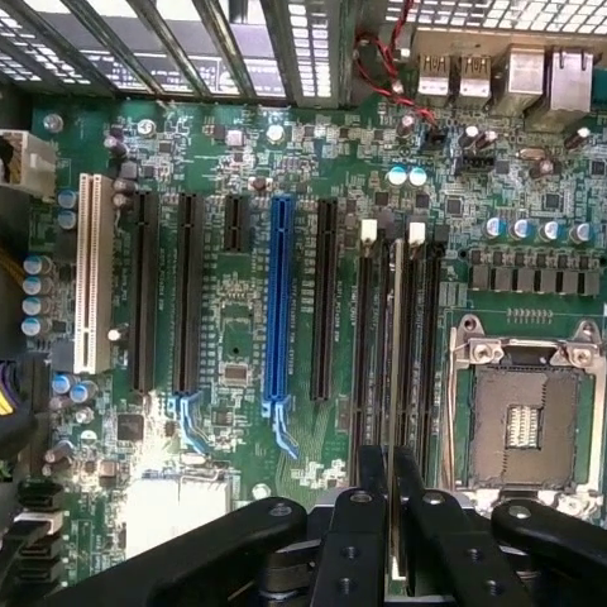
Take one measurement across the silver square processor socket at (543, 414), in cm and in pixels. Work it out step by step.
Actual span: about 6.4 cm
Edge pixels: (471, 412), (603, 417)
Apparent span = sqrt((603 - 471)^2 + (417 - 412)^2) = 132 px
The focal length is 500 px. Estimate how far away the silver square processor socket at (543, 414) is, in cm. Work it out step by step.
Depth = focal length * actual span / apparent span = 500 * 6.4 / 132 = 24.2 cm
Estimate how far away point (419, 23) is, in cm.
18.7
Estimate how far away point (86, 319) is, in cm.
21.1
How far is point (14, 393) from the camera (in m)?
0.191
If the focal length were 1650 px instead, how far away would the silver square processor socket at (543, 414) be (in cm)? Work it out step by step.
Depth = focal length * actual span / apparent span = 1650 * 6.4 / 132 = 80.0 cm
